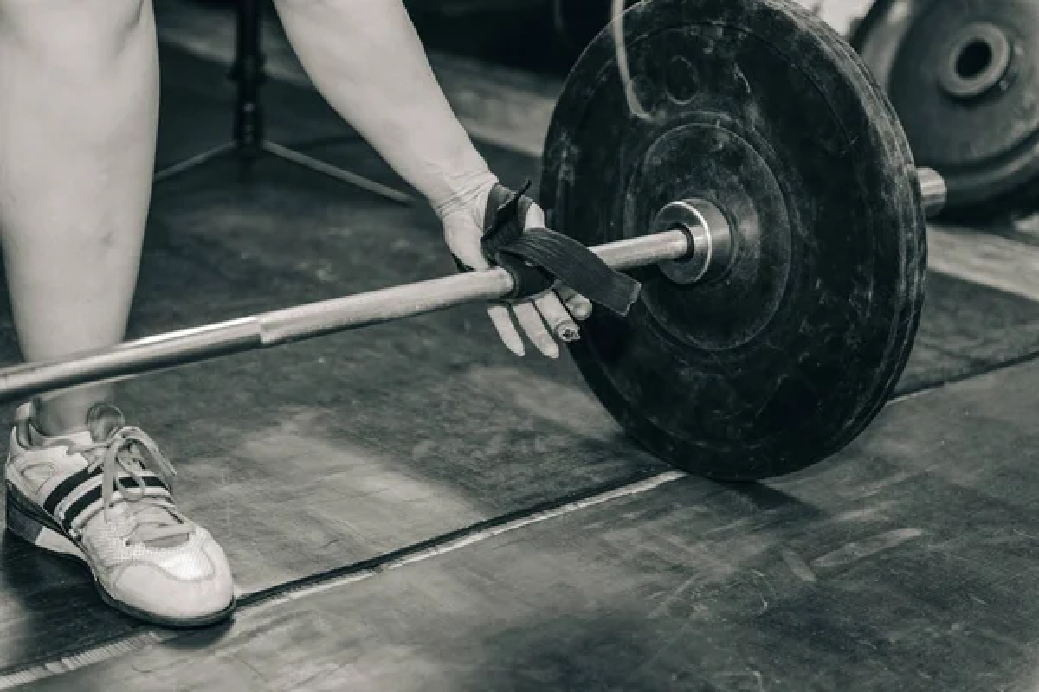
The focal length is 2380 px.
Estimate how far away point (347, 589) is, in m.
2.094
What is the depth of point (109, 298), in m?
2.041
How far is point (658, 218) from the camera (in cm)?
227.6
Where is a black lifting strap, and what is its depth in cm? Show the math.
Pixel: (548, 256)
Edges: (485, 217), (631, 307)
Apparent span = √((631 - 485)² + (307 - 217)²) = 172 px
Real span ≈ 15.0 cm
Distance = focal length × real span / apparent span = 2380 × 15.0 / 172 = 207.6 cm
